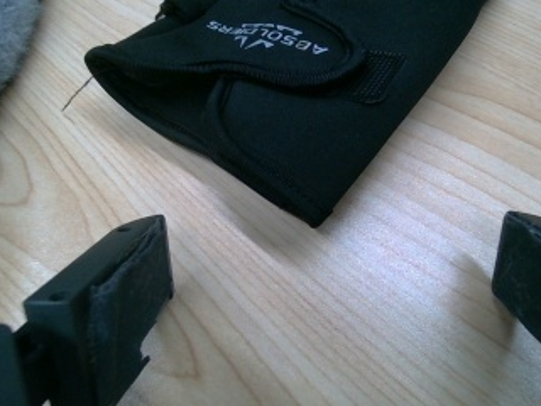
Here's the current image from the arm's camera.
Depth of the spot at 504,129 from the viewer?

11.9 cm

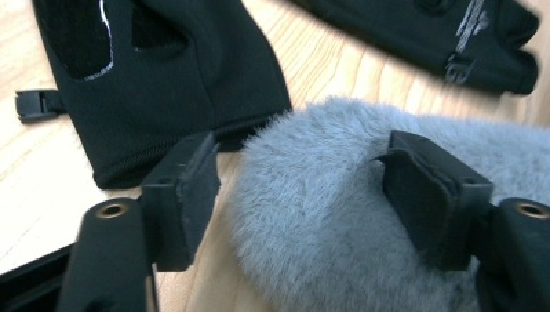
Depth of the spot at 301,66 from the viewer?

16.1 cm

